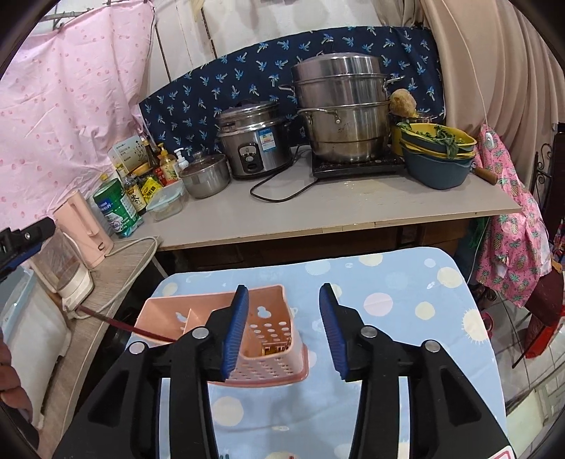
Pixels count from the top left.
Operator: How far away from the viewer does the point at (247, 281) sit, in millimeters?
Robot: 430mm.
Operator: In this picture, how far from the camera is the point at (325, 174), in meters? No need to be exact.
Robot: 0.60m.
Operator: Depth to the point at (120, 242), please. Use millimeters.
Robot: 595mm.
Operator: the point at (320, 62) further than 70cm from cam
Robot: No.
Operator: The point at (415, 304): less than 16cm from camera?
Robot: No.
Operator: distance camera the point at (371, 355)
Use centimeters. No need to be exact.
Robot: 7cm.
